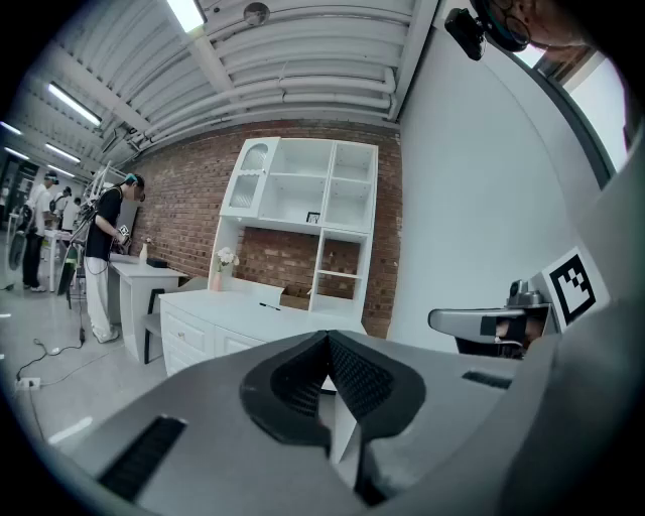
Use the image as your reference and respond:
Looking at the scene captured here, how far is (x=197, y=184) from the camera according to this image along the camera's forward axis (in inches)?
51.38

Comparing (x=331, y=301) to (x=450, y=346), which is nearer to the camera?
(x=450, y=346)

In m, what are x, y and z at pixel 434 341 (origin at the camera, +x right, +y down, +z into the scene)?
(0.526, 0.403, 0.581)

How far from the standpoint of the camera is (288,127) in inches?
51.72

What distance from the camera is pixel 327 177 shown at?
2.947 ft

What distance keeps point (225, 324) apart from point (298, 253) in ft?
2.49

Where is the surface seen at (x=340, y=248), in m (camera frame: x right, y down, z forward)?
(0.118, -0.067, 1.165)

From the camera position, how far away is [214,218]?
125.6 centimetres

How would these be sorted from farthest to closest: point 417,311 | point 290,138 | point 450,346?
point 290,138
point 417,311
point 450,346

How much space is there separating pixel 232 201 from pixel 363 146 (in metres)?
0.98

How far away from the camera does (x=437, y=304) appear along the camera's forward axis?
620 millimetres

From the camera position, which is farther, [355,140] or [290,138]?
[355,140]

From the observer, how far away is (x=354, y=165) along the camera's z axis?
1.13 m

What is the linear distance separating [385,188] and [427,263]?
30.01 inches

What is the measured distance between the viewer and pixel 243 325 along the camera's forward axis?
530mm

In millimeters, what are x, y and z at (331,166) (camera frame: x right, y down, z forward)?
(40, -586, 902)

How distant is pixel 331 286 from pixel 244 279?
72.0cm

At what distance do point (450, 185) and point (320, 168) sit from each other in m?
0.93

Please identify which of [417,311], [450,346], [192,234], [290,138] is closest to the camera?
[450,346]

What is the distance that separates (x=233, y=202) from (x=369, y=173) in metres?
0.98

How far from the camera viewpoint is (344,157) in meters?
1.06

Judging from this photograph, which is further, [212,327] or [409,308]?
[409,308]

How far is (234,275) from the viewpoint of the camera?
118.6cm
